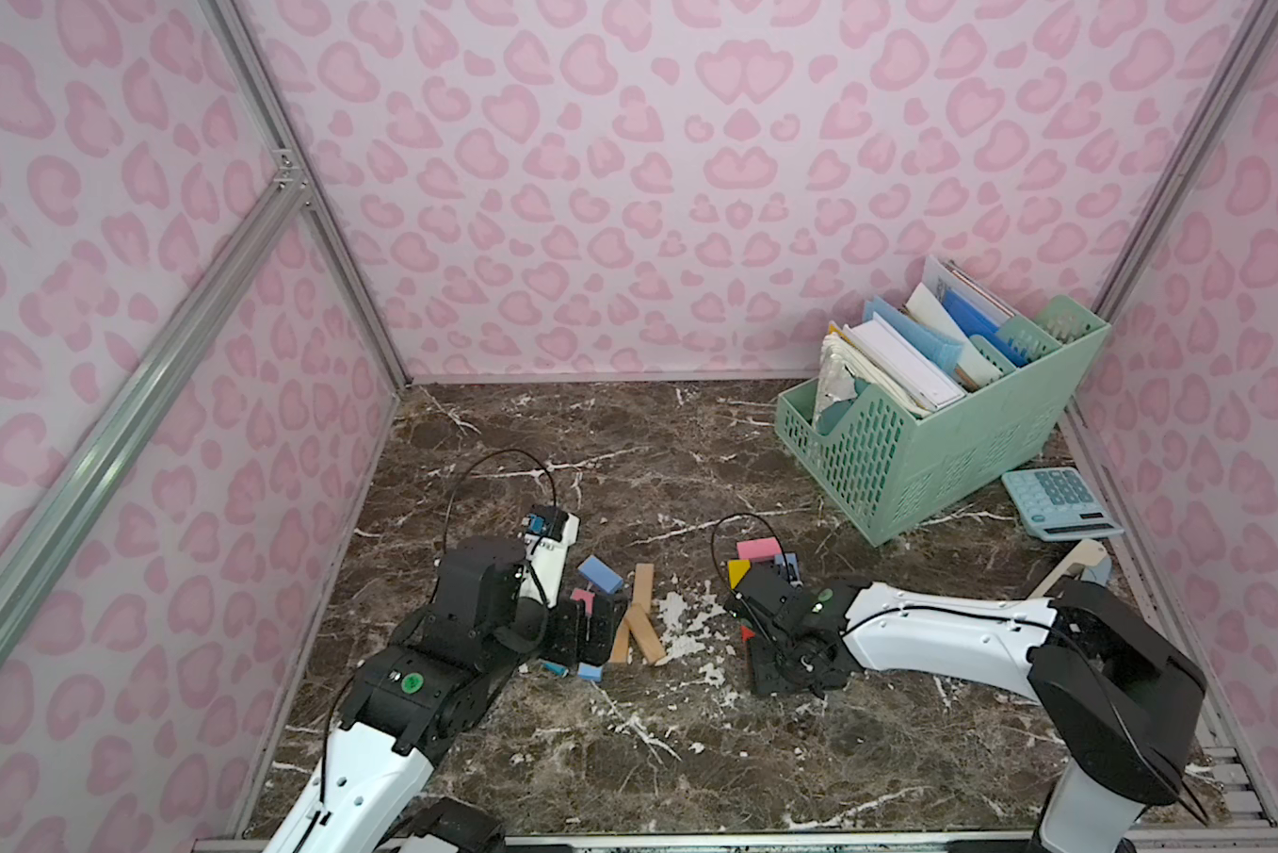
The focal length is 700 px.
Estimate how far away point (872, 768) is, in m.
0.83
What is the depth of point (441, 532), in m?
1.04
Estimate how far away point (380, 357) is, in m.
1.21
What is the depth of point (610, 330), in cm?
120.7
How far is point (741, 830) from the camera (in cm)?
79.1
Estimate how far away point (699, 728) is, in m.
0.86
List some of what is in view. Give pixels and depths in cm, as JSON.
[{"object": "white papers stack", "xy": [856, 352], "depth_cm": 89.7}, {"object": "upright wooden block", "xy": [644, 570], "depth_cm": 98.6}, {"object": "green plastic file basket", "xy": [892, 470], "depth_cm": 89.6}, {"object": "blue folder", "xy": [972, 319], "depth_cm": 99.5}]
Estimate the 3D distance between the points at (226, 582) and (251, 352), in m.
0.29
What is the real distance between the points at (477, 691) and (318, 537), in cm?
64.6
